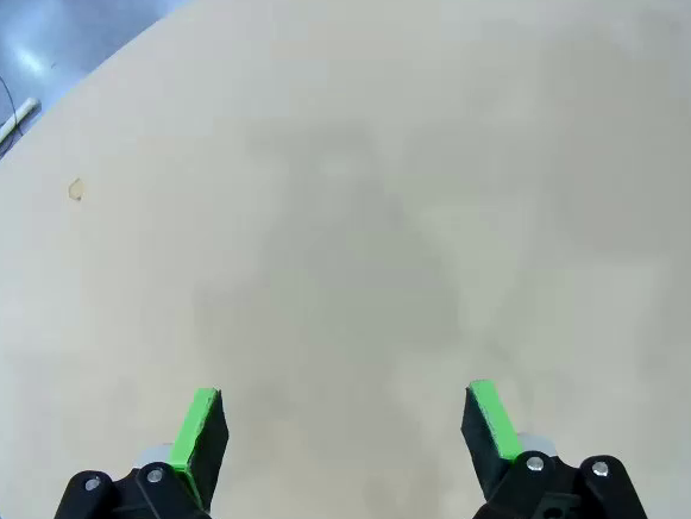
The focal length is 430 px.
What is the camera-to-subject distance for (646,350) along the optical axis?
230mm

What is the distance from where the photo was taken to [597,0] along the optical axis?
271 mm

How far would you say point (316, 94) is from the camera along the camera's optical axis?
27.9cm

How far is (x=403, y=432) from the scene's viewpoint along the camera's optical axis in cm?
24.0

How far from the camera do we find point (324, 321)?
0.255 meters

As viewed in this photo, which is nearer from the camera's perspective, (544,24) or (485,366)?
(485,366)

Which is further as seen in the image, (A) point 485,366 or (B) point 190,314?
(B) point 190,314

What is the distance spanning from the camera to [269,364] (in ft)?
0.835

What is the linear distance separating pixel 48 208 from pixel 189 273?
0.497 feet

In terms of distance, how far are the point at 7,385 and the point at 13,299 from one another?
74mm

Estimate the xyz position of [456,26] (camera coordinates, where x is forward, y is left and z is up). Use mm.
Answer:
(277, -80, 170)

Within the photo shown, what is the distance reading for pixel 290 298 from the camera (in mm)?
259

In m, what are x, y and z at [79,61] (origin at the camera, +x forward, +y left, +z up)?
(1.430, 1.109, 0.840)

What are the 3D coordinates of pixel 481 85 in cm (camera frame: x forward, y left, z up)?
(26.8, -9.2, 11.9)

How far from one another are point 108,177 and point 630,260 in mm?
373

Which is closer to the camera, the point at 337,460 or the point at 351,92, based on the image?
the point at 337,460

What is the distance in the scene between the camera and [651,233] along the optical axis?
241 millimetres

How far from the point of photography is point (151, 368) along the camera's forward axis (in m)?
0.262

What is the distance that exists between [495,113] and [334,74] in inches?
4.40

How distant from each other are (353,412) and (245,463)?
0.256 feet
